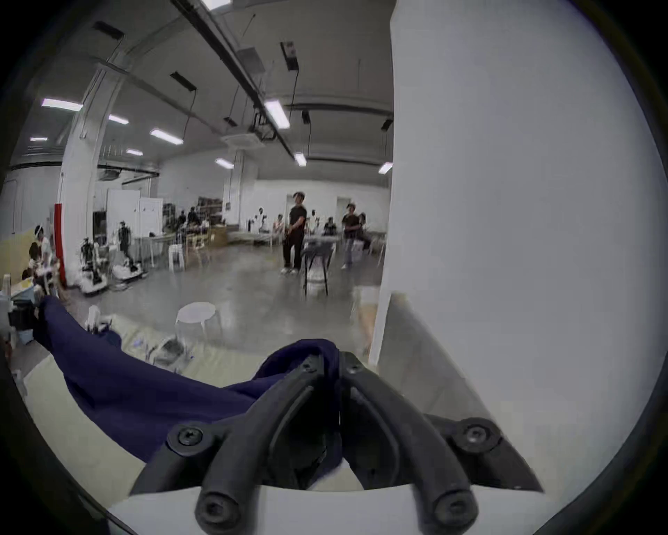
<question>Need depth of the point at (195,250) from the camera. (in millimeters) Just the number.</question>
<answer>4056</answer>
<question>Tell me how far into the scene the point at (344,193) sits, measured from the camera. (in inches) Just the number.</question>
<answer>257.4</answer>
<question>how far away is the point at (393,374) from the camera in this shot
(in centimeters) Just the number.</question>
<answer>65.1</answer>
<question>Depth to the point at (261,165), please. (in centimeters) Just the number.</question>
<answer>623.4</answer>
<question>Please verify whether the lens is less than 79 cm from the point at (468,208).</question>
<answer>yes</answer>
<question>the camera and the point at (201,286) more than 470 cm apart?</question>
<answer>no</answer>
